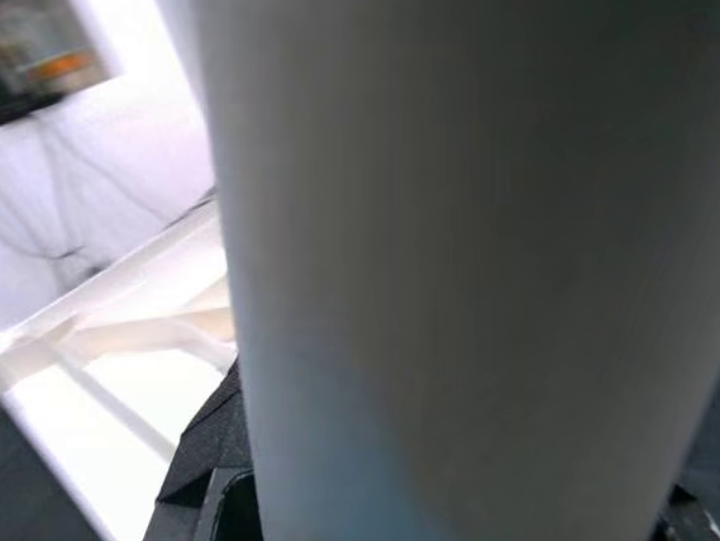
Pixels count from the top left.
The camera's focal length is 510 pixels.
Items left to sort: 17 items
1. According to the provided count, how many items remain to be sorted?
17 items
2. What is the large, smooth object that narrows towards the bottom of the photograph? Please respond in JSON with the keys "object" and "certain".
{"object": "a pale, tapered object resembling a cup", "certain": false}
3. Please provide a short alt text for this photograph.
A smooth, pale grey tapered object fills most of a close-up view, with a bright, blurred background at the left.
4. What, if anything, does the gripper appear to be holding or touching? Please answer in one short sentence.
A large, pale tapered object sits directly in front of the dark gripper parts, but it is not clear whether they are touching it.
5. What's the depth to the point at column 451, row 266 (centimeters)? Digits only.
4.9
